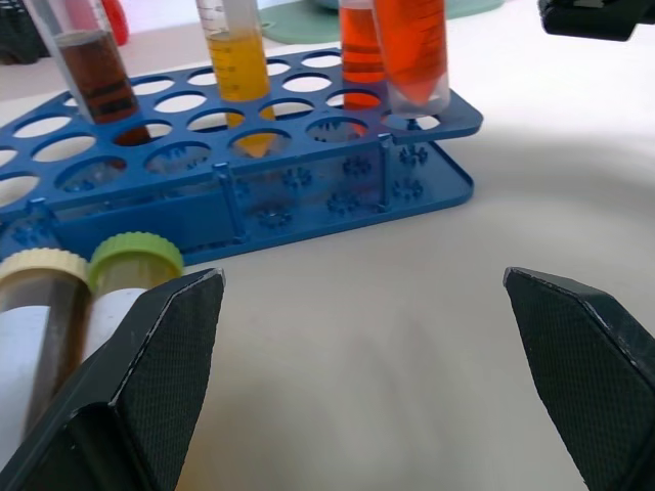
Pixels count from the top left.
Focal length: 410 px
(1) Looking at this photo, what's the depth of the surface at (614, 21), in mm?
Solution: 134
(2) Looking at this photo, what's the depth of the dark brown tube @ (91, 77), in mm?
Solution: 195
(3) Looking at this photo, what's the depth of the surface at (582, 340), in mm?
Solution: 72
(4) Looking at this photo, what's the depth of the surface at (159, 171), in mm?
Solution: 172
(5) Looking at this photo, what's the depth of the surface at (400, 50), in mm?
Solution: 166
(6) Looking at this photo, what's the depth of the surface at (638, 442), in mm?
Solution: 61
